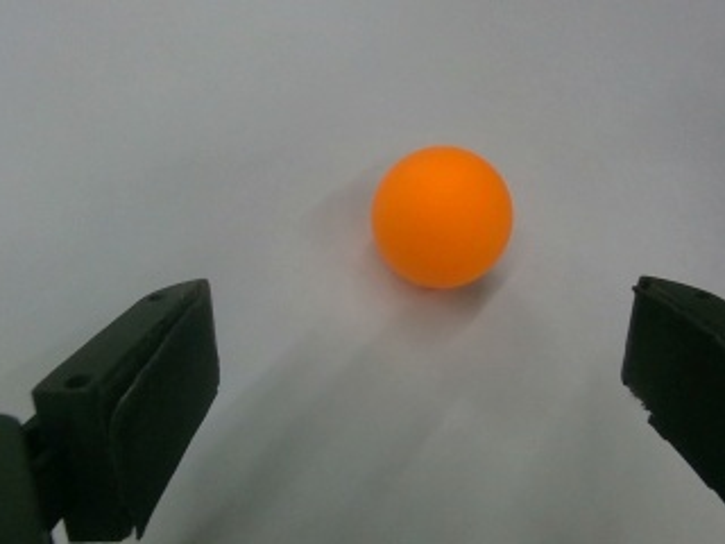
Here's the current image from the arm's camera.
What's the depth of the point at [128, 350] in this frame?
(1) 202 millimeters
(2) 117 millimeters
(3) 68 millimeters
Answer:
(3) 68 millimeters
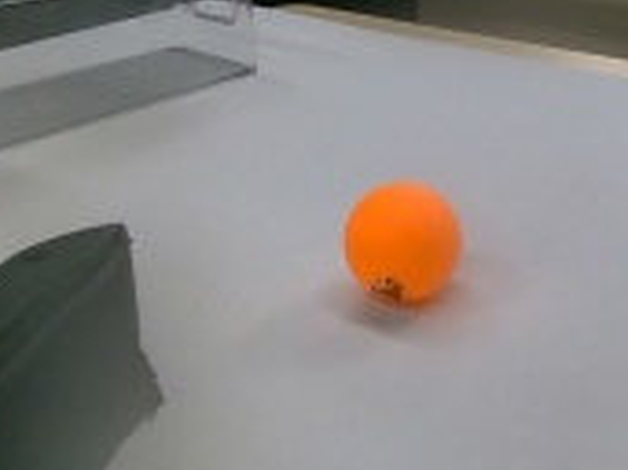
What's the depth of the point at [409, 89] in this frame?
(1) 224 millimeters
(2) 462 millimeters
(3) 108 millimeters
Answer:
(2) 462 millimeters
